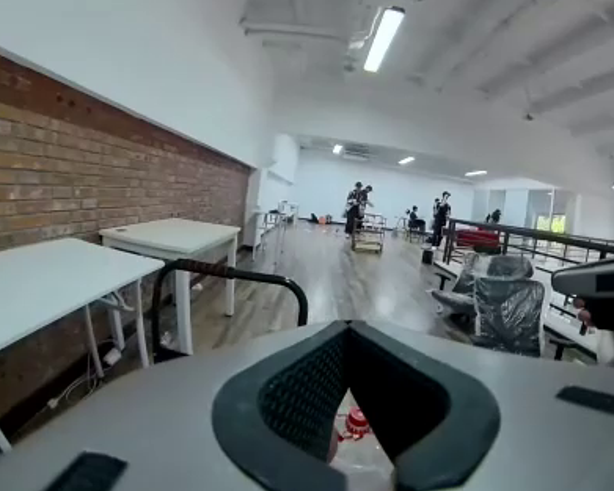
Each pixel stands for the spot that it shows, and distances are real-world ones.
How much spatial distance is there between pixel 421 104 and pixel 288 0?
2.759 meters

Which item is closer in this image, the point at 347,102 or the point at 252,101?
the point at 252,101

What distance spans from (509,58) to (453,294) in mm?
3295

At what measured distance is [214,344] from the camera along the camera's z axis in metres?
1.591

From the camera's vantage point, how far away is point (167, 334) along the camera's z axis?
156.5 centimetres

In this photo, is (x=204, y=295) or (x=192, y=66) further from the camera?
(x=204, y=295)

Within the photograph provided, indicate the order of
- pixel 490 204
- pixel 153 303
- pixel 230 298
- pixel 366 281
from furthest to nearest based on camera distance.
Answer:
pixel 490 204, pixel 366 281, pixel 230 298, pixel 153 303

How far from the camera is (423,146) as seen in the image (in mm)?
3494

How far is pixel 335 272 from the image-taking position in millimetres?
3504

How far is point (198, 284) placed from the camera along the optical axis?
8.024 feet

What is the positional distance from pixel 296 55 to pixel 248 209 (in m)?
2.495

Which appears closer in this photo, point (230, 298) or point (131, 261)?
point (131, 261)

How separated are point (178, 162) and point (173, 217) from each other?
0.451 m

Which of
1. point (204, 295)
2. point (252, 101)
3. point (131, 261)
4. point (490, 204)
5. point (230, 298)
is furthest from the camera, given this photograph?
point (490, 204)

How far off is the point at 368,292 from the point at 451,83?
145.32 inches

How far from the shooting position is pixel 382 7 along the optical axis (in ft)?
4.155

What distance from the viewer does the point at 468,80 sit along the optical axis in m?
2.726

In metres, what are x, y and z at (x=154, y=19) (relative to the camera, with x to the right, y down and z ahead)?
(-0.895, -1.169, 0.851)

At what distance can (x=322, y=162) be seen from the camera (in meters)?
5.372

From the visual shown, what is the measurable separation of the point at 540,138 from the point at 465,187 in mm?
2148

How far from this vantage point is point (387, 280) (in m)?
3.316

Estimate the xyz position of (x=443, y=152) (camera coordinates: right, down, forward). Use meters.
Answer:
(2.361, -1.579, 3.479)

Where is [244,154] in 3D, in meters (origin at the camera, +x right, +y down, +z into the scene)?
(-0.833, -1.149, 2.897)
